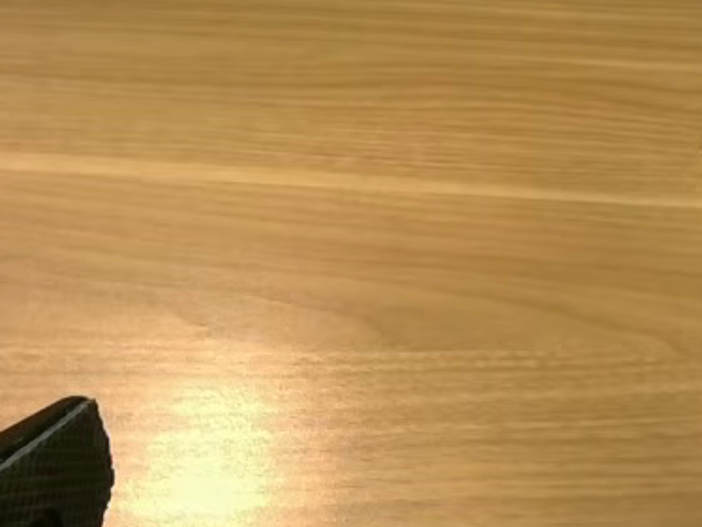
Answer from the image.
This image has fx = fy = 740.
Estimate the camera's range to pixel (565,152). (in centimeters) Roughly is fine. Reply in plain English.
The camera is separated from pixel (565,152) by 32 cm.
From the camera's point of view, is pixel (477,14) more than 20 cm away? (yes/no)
Yes.
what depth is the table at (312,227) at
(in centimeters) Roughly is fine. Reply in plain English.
The table at (312,227) is at a depth of 29 cm.
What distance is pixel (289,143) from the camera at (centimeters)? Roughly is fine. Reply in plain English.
The camera sees pixel (289,143) at a depth of 33 cm.
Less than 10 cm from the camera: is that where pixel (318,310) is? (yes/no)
No.
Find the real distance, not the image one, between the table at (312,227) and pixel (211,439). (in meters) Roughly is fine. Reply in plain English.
Taking depth into account, the table at (312,227) and pixel (211,439) are 0.09 m apart.
